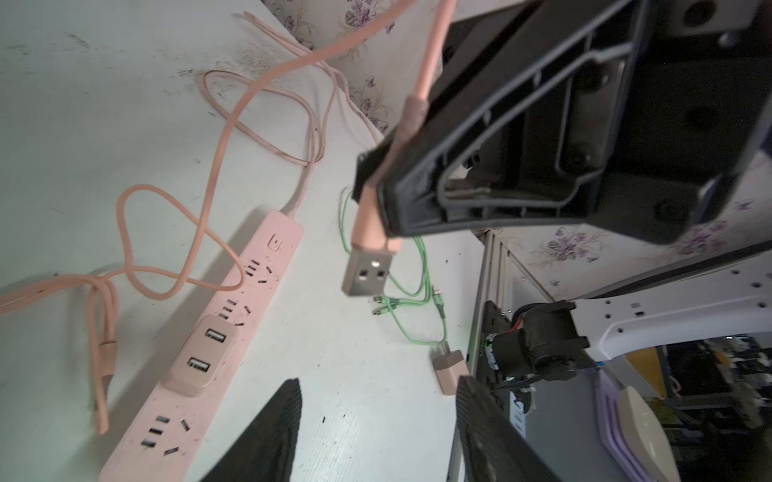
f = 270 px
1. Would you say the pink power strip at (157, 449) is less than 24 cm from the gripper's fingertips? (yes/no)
yes
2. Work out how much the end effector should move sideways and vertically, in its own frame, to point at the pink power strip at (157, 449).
left: 14.4 cm, down: 10.4 cm
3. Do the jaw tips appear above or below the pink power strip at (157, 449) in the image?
above
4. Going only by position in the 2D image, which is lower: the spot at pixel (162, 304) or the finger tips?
the finger tips
